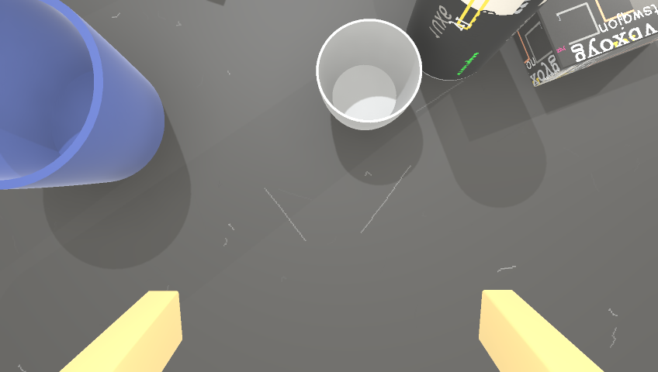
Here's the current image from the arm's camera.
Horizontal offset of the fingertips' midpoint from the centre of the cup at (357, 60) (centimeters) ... 10
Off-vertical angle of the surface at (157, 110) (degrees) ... 7
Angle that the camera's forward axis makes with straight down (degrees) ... 4
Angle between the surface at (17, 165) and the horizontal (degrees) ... 84
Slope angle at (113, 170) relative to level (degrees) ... 83
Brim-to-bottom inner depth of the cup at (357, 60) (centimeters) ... 5
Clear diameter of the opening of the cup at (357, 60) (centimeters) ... 5
